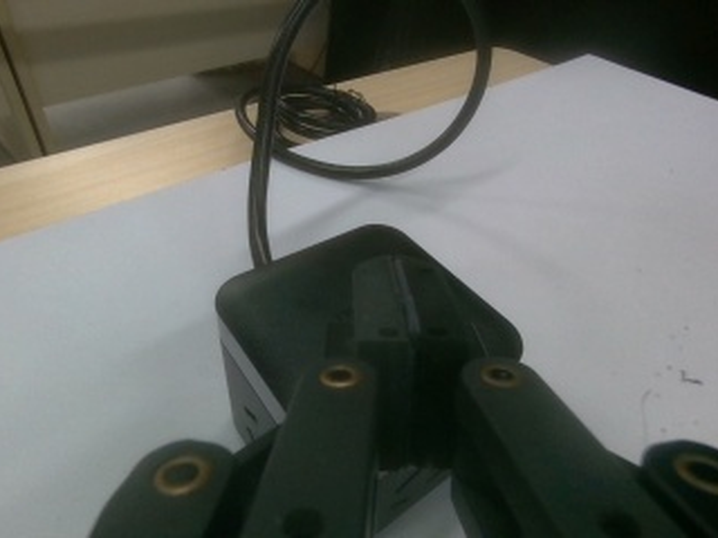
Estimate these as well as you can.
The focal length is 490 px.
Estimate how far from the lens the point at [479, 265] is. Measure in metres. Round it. 0.23
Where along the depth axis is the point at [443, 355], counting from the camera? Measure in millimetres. 79
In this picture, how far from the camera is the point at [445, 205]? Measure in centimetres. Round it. 26
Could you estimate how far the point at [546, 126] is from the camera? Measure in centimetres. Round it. 35
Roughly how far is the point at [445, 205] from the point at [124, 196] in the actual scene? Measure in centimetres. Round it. 18
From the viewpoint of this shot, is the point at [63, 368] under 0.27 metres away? yes
